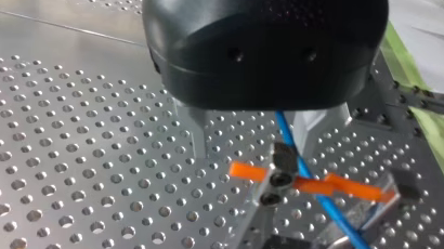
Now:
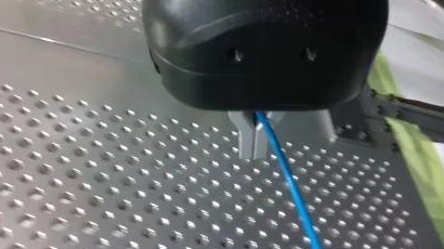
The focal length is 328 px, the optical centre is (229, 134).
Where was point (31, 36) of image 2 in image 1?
[69, 26]
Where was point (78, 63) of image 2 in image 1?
[106, 47]
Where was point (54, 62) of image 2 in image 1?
[86, 46]
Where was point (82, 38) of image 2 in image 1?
[112, 29]
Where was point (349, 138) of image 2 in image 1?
[365, 120]
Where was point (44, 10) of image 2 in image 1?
[83, 8]
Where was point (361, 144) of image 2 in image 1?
[379, 127]
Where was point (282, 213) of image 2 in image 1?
hidden
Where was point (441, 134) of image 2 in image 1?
out of view
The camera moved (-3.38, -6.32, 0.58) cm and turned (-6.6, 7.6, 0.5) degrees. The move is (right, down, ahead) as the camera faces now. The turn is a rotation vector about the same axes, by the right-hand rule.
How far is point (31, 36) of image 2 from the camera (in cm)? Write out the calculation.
Match in image 1: (69, 26)
Lens distortion: small
Without the rotation = (69, 26) rotated by (6.6, -7.6, -0.5) degrees = (0, -27)
Shift in y = -27 - 36 = -63 px
Pixels from centre = -27 - 134 = -161 px
Depth = (focal length * move down - pixels from centre * move ahead) / shift = (328 * (-6.32) - (-161) * 0.58) / (-63) = (-2072.96 - (-93.38)) / (-63) = -1979.58 / (-63) = 31.4 cm
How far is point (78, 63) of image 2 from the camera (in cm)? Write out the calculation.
Match in image 1: (106, 47)
Lens distortion: small
Without the rotation = (106, 47) rotated by (6.6, -7.6, -0.5) degrees = (46, -1)
Shift in y = -1 - 63 = -64 px
Pixels from centre = -1 - 134 = -135 px
Depth = (focal length * move down - pixels from centre * move ahead) / shift = (328 * (-6.32) - (-135) * 0.58) / (-64) = (-2072.96 - (-78.3)) / (-64) = -1994.66 / (-64) = 31.2 cm
